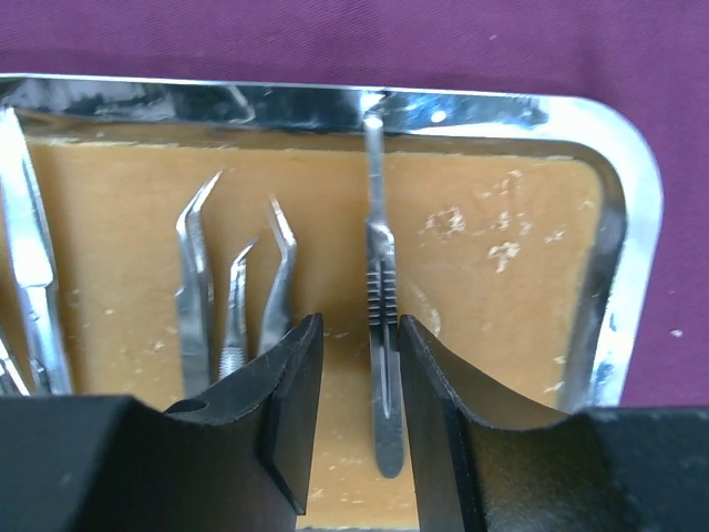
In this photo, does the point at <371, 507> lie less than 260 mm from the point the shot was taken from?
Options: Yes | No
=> Yes
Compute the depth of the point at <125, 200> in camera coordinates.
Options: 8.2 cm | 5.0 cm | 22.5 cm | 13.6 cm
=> 13.6 cm
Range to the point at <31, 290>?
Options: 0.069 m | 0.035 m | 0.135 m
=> 0.135 m
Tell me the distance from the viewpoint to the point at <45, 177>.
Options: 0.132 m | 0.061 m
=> 0.132 m
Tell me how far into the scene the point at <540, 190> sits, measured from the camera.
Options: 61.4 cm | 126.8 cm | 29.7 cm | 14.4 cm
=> 14.4 cm
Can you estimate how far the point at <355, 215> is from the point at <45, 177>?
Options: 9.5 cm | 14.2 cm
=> 9.5 cm
